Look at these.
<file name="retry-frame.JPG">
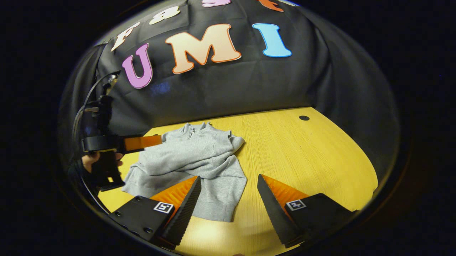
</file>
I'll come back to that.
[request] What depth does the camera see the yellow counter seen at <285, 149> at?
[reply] Around 342 mm
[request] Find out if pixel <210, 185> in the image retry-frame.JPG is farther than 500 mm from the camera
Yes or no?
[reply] No
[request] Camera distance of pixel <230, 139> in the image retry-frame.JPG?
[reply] Around 383 mm
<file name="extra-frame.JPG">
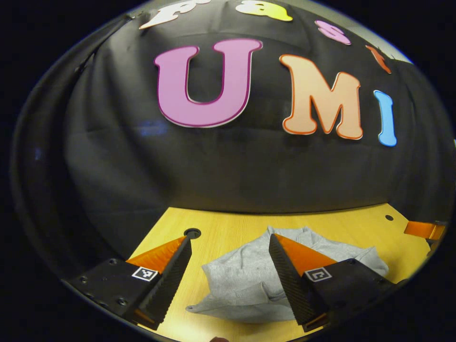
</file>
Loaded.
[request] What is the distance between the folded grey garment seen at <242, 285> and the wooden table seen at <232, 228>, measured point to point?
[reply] Around 237 mm
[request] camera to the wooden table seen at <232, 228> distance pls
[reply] Around 456 mm
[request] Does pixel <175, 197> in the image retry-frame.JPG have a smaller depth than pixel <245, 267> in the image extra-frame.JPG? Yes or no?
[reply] Yes
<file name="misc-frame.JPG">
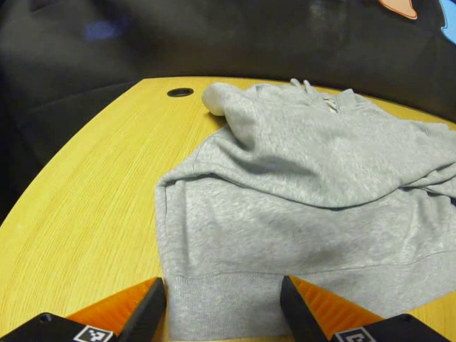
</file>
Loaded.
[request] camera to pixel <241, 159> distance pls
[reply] Around 224 mm
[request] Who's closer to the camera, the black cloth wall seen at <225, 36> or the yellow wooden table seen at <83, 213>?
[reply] The yellow wooden table
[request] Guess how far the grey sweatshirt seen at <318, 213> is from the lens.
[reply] Around 188 mm
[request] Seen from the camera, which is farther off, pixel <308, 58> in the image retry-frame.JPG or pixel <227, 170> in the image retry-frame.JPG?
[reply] Pixel <308, 58> in the image retry-frame.JPG
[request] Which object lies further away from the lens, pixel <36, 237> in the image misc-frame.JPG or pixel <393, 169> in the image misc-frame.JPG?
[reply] Pixel <393, 169> in the image misc-frame.JPG
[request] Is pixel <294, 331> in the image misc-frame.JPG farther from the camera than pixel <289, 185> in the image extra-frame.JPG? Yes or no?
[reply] No
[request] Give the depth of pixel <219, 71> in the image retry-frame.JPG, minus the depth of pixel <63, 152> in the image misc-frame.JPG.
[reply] 228 mm
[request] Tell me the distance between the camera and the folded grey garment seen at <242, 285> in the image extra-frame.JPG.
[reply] Around 226 mm
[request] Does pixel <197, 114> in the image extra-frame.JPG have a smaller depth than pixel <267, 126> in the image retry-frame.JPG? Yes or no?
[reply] Yes
